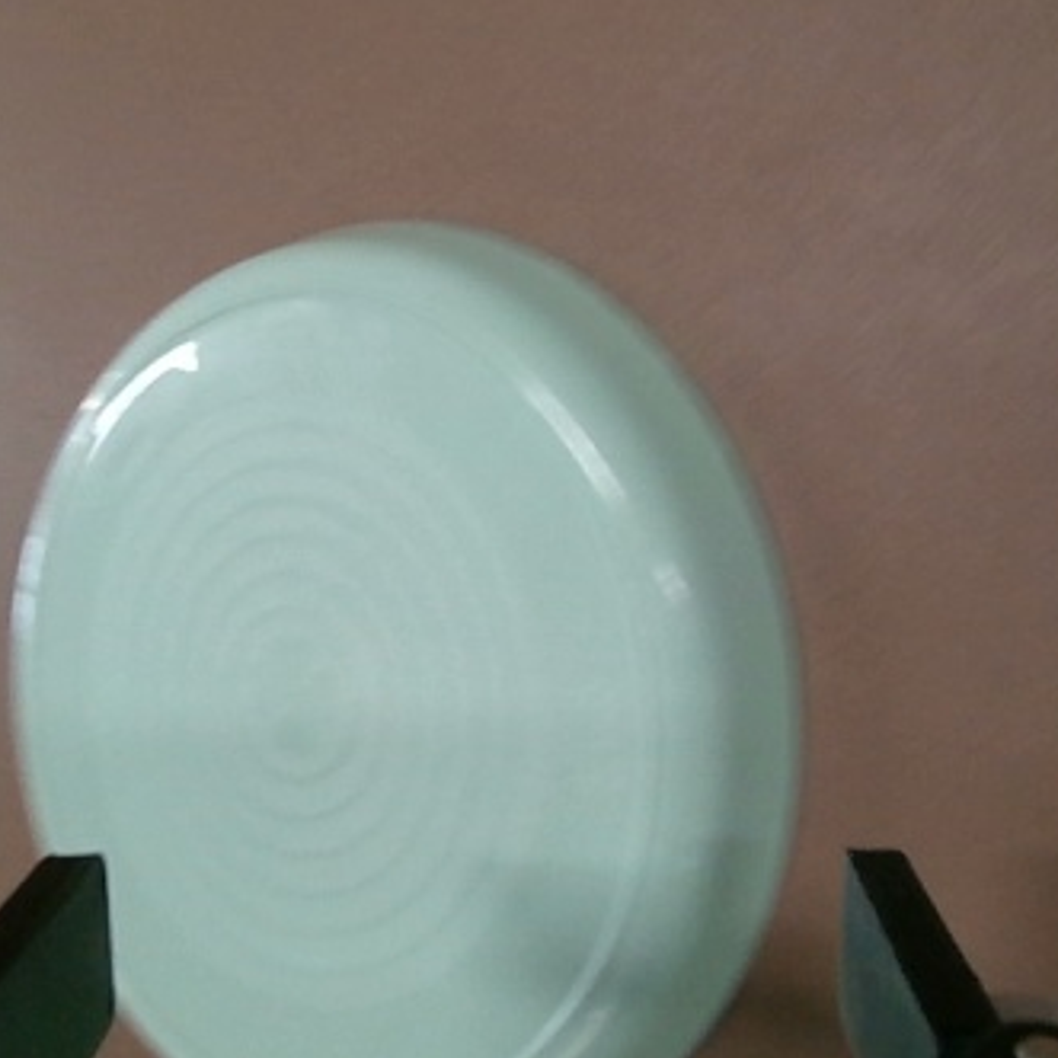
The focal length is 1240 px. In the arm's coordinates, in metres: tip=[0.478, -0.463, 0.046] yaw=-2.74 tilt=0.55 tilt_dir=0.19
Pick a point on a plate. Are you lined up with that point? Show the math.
Plate: at (404, 666)
Going straight down, the gripper lands at: (606, 806)
Error right in the picture ≈ -0.041 m
Error up in the picture ≈ 0.019 m
Picture right, in the arm's axes = (cos(yaw), sin(yaw)) = (cos(-2.74), sin(-2.74)) = (-0.920, -0.391)
Picture up, in the arm's axes = (-sin(yaw), cos(yaw)) = (0.391, -0.920)
Move = error right × picture right + error up × picture up = -0.041 × (-0.920, -0.391) + 0.019 × (0.391, -0.920) = (0.045, -0.001) m
New position = tip + move = (0.478, -0.463) + (0.045, -0.001) = (0.523, -0.464) m
Distance to move = √(0.045² + (-0.001)²) = 0.045 m
Lined up (within 0.02 m)? 0.045 ≥ 0.02, so no
